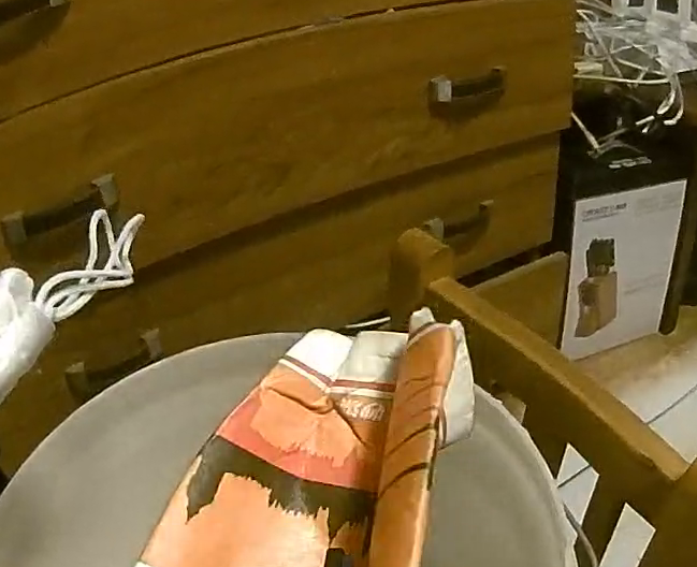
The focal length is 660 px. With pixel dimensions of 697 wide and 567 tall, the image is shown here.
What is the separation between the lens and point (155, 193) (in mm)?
588

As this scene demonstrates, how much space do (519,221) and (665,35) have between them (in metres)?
0.51

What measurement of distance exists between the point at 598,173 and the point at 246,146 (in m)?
0.53

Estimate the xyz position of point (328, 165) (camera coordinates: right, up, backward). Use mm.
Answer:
(-21, 122, -675)

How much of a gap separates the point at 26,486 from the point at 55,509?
2.3cm

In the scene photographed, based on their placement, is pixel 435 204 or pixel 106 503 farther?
pixel 435 204

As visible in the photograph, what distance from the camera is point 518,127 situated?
2.557 ft

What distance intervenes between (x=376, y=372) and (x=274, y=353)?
0.620 feet

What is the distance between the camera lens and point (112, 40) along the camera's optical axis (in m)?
0.51

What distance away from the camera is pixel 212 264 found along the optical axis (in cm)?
66.7

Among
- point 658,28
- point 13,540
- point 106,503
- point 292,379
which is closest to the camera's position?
point 292,379

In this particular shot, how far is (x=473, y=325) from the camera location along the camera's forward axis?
1.171 ft

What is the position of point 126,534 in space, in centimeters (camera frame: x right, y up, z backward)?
(-12.1, -13.1, -32.2)

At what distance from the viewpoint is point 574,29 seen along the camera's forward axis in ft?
2.45

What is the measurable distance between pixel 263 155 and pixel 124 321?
0.21 metres

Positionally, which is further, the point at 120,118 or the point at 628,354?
the point at 628,354

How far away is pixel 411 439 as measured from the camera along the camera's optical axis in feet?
0.35

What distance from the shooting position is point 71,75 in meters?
0.50

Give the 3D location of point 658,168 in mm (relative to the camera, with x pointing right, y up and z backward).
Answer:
(466, 191, -919)

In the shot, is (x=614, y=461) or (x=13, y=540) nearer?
(x=13, y=540)

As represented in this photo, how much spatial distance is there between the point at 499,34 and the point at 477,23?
38 mm

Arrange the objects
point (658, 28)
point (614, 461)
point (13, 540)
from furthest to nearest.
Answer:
point (658, 28), point (614, 461), point (13, 540)

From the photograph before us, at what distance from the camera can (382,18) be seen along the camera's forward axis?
624 millimetres
